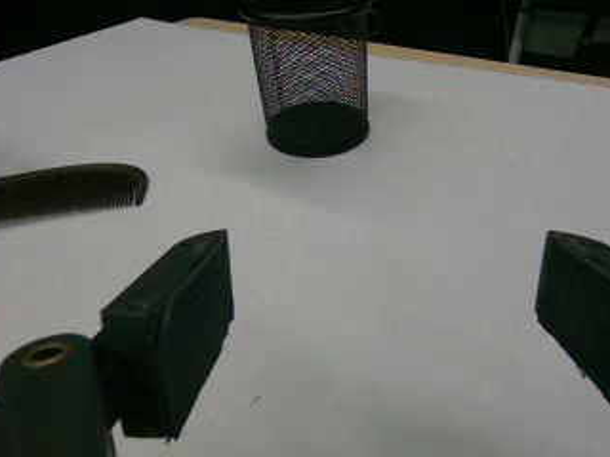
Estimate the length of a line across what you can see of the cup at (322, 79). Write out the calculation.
Actual span ≈ 7.5 cm
Opposite edges: (258, 79), (366, 79)
Span in the image = 366 - 258 = 108 px
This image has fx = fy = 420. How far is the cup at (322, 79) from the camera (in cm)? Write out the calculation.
Distance from the camera = focal length · actual span / span in the image = 420 · 7.5 / 108 = 29.2 cm
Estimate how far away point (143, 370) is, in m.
0.062
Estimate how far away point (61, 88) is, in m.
0.418
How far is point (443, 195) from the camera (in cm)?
26.7
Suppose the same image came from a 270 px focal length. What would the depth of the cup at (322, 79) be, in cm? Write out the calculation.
Distance from the camera = focal length · actual span / span in the image = 270 · 7.5 / 108 = 18.8 cm
